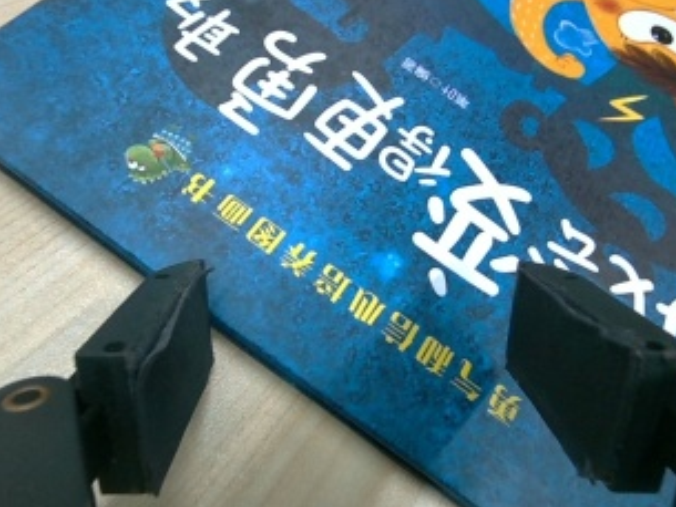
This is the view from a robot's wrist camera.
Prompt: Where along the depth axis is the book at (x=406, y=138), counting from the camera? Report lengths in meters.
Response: Approx. 0.120 meters

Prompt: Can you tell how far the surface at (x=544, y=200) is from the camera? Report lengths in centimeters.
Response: Approx. 11.9 centimeters

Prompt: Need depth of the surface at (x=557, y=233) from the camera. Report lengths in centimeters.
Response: Approx. 11.5 centimeters

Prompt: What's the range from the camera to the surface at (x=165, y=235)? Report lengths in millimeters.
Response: Approx. 98 millimeters

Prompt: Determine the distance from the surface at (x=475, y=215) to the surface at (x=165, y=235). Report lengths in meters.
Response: Approx. 0.069 meters

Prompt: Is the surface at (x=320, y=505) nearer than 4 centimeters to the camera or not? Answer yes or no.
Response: No

